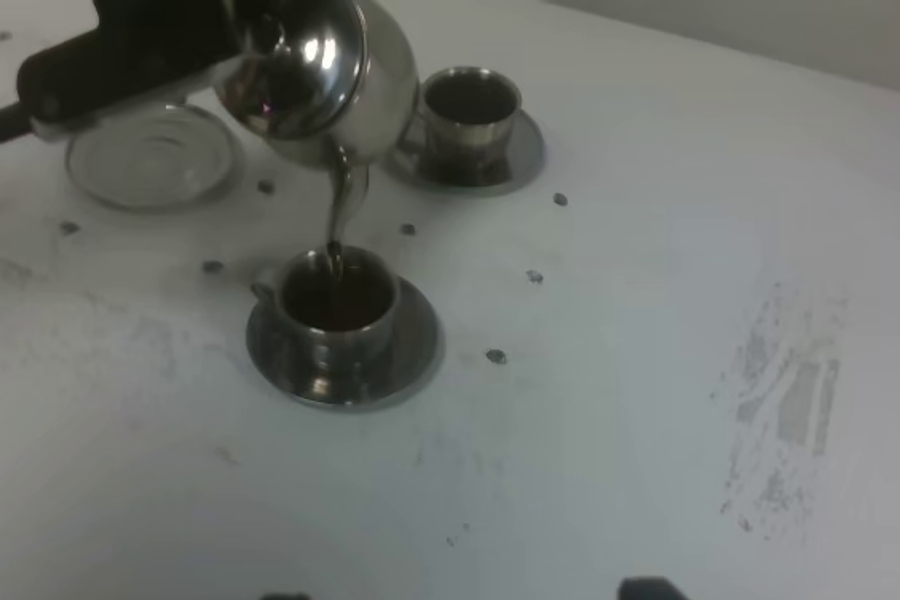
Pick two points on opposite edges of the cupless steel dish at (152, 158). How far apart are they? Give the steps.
Actual span ≈ 9.9 cm
Opposite edges: (67, 176), (238, 142)
Span in the image = √((238 - 67)² + (176 - 142)²) = 174 px
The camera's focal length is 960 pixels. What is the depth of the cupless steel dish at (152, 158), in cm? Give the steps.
Distance from the camera = focal length · actual span / span in the image = 960 · 9.9 / 174 = 54.6 cm
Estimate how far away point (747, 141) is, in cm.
61.2
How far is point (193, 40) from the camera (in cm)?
36.1
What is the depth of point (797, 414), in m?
0.467
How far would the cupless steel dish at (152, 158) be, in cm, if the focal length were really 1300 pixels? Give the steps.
Distance from the camera = focal length · actual span / span in the image = 1300 · 9.9 / 174 = 74.0 cm
